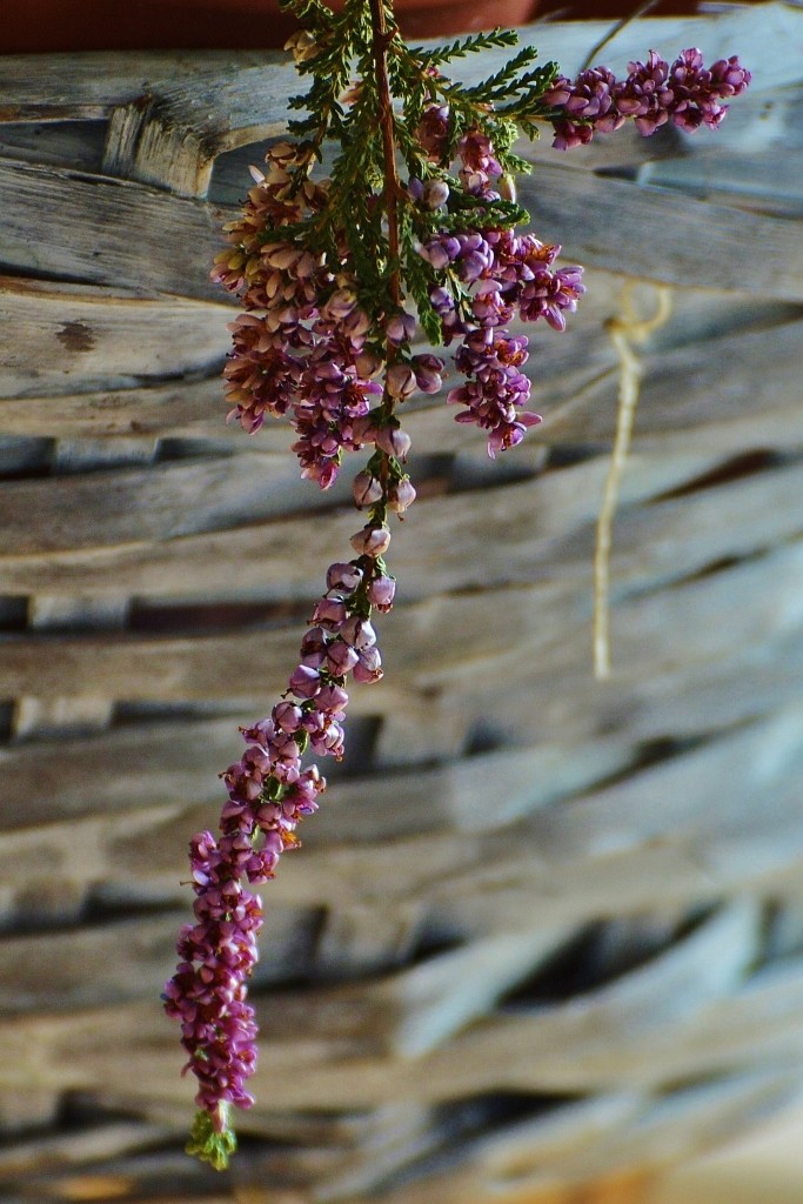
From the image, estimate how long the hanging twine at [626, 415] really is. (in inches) 2.2in
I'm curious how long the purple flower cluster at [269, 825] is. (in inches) 2.6in
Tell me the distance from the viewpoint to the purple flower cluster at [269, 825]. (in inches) 7.3in
